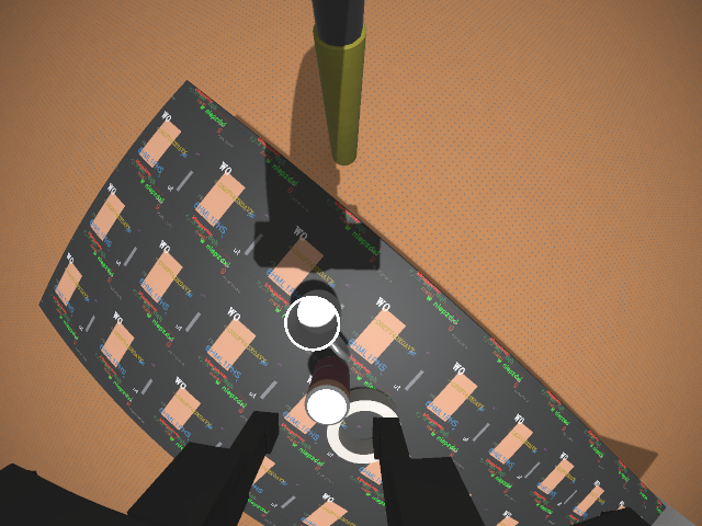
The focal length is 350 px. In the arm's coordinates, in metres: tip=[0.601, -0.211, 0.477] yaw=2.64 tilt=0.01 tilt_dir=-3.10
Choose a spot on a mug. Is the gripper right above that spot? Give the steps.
Mug: at (316, 323)
Going straight down, the gripper lands at: (342, 307)
Gap right in the image ≈ -0.038 m
Gap up in the image ≈ -0.027 m
Image right, in the arm's axes = (cos(yaw), sin(yaw)) = (cos(2.64), sin(2.64)) = (-0.877, 0.481)
Image up, in the arm's axes = (-sin(yaw), cos(yaw)) = (-0.481, -0.877)
Move = gap right × image right + gap up × image up = -0.038 × (-0.877, 0.481) + (-0.027) × (-0.481, -0.877) = (0.046, 0.005) m
Target = tip + move = (0.601, -0.211) + (0.046, 0.005) = (0.647, -0.206) m
Length of the move = √(0.046² + 0.005²) = 0.046 m
Lined up (within 0.02 m)? 0.046 ≥ 0.02, so no
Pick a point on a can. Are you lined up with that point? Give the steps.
Can: at (329, 391)
Going straight down, the gripper lands at: (342, 307)
Gap right in the image ≈ -0.010 m
Gap up in the image ≈ -0.082 m
Image right, in the arm's axes = (cos(yaw), sin(yaw)) = (cos(2.64), sin(2.64)) = (-0.877, 0.481)
Image up, in the arm's axes = (-sin(yaw), cos(yaw)) = (-0.481, -0.877)
Move = gap right × image right + gap up × image up = -0.010 × (-0.877, 0.481) + (-0.082) × (-0.481, -0.877) = (0.048, 0.067) m
Target = tip + move = (0.601, -0.211) + (0.048, 0.067) = (0.649, -0.144) m
Length of the move = √(0.048² + 0.067²) = 0.082 m
Lined up (within 0.02 m)? 0.082 ≥ 0.02, so no
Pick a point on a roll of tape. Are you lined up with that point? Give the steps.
Roll of tape: at (353, 445)
Going straight down, the gripper lands at: (342, 307)
Gap right in the image ≈ 0.023 m
Gap up in the image ≈ -0.218 m
Image right, in the arm's axes = (cos(yaw), sin(yaw)) = (cos(2.64), sin(2.64)) = (-0.877, 0.481)
Image up, in the arm's axes = (-sin(yaw), cos(yaw)) = (-0.481, -0.877)
Move = gap right × image right + gap up × image up = 0.023 × (-0.877, 0.481) + (-0.218) × (-0.481, -0.877) = (0.085, 0.202) m
Target = tip + move = (0.601, -0.211) + (0.085, 0.202) = (0.686, -0.009) m
Length of the move = √(0.085² + 0.202²) = 0.219 m
Lined up (within 0.02 m)? 0.219 ≥ 0.02, so no
